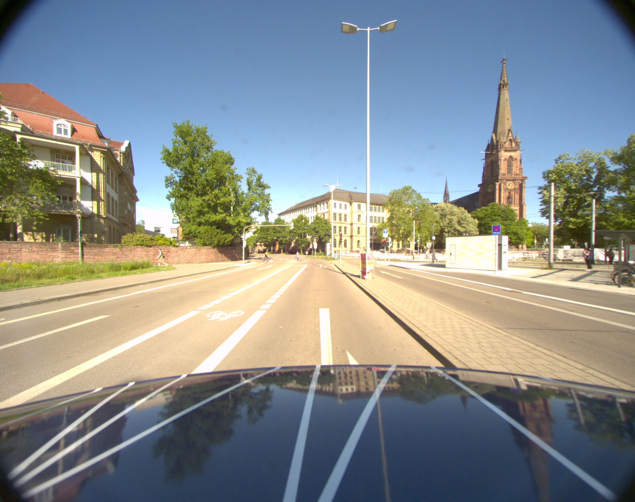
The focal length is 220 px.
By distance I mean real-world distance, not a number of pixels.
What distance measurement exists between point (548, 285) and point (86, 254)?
110ft

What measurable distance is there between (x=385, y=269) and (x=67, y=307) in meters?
19.5

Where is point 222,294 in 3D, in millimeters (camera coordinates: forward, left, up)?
(9225, 3980, -1699)

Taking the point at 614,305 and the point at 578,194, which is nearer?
the point at 614,305

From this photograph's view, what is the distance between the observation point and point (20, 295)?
869cm

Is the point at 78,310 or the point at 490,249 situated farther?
the point at 490,249

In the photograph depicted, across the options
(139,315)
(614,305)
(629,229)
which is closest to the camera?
(139,315)

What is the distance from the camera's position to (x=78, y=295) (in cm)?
888

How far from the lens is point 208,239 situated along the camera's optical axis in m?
30.3

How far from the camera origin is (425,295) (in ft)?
26.9

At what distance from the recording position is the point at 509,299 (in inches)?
309

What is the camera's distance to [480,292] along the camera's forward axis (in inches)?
362

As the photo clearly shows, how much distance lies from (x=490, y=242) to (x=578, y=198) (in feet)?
132

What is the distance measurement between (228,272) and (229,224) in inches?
621

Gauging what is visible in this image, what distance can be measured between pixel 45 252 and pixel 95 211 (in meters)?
13.7

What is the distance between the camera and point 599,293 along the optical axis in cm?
873

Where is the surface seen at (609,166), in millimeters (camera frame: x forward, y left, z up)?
(39401, -51342, 15317)

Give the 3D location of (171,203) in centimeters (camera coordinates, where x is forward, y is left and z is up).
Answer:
(3414, 2260, 760)

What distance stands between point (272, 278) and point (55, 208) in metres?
33.1

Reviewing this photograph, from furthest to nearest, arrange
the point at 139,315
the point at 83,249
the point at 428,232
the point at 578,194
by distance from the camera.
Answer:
the point at 428,232 > the point at 578,194 > the point at 83,249 > the point at 139,315

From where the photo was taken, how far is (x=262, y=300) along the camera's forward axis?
313 inches

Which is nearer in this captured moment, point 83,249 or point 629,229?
point 83,249

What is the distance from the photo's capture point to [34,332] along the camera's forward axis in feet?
16.9
